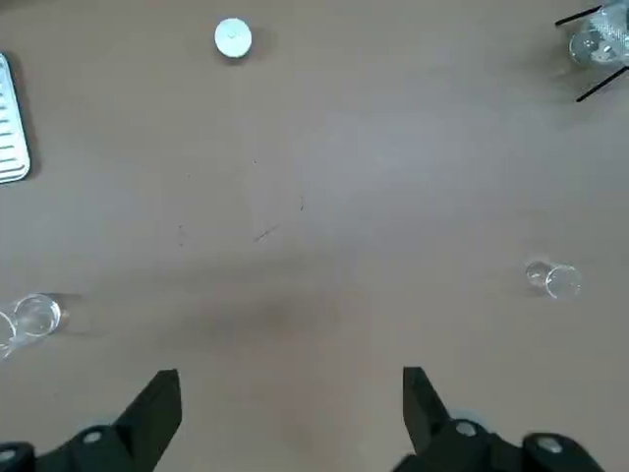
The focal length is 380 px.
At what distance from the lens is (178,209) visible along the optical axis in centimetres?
60.0

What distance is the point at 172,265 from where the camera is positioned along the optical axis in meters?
0.609

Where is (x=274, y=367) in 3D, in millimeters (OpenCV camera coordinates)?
(-67, 212, 623)

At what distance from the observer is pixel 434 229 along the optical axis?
1.945 ft

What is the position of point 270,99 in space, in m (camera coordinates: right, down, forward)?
(-0.069, -0.210, 0.578)

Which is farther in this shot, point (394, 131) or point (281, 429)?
point (281, 429)

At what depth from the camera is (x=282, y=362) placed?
0.622 m

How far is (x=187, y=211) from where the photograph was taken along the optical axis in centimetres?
60.0

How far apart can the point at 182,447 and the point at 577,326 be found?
68.1 cm

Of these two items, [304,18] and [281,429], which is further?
[281,429]

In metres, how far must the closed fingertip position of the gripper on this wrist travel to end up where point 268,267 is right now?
0.455

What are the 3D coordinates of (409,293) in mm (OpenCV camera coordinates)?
(148, 89, 605)

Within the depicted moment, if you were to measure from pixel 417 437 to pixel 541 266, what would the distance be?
57.7cm

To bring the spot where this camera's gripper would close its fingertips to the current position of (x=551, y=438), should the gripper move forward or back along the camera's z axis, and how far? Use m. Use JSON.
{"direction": "back", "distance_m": 0.063}

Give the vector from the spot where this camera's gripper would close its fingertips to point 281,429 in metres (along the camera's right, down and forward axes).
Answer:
(-0.049, 0.266, 0.478)

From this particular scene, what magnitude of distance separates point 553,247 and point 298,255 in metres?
0.400

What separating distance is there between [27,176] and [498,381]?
82.6cm

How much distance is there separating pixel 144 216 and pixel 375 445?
0.534m

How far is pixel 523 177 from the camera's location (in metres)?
0.581

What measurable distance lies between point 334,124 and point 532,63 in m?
0.308

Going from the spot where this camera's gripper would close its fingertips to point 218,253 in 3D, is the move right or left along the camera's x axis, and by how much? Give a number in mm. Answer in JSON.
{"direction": "left", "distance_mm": 146}

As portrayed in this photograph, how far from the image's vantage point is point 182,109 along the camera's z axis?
58.3 centimetres

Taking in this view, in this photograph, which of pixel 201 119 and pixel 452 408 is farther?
pixel 452 408

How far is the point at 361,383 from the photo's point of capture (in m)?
0.622

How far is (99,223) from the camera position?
0.605m
